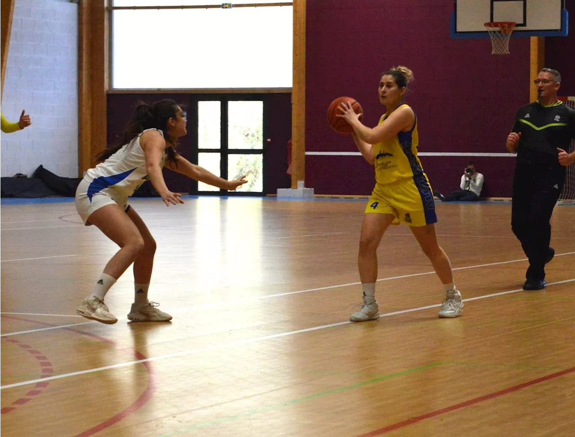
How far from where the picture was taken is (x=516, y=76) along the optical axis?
23.8m

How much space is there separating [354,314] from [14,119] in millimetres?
20679

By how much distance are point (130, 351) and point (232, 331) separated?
837mm

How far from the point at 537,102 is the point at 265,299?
9.55 ft

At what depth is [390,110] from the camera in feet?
21.1

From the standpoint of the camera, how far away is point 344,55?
25.4 metres

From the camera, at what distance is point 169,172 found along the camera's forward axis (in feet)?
91.4

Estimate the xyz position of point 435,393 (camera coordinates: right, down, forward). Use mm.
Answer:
(659, 776, 4250)

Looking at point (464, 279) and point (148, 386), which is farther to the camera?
point (464, 279)

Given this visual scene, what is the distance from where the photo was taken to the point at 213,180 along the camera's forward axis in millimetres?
6527

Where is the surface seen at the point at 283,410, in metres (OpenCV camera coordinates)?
(-0.02, 0.80, 3.96)

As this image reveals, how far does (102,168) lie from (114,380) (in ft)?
6.85

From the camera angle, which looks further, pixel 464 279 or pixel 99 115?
pixel 99 115

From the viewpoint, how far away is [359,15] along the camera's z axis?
995 inches

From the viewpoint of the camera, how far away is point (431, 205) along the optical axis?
249 inches

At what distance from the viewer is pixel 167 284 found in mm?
8141

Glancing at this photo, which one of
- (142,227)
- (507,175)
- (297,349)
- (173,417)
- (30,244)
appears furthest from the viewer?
(507,175)

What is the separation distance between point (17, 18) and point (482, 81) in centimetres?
1221

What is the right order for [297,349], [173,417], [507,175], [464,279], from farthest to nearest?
[507,175] → [464,279] → [297,349] → [173,417]

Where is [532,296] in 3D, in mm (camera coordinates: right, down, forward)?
(1907, 604, 7434)

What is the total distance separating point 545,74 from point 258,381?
14.7 ft

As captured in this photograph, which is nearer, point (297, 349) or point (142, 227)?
point (297, 349)

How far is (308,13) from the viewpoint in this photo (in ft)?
84.5
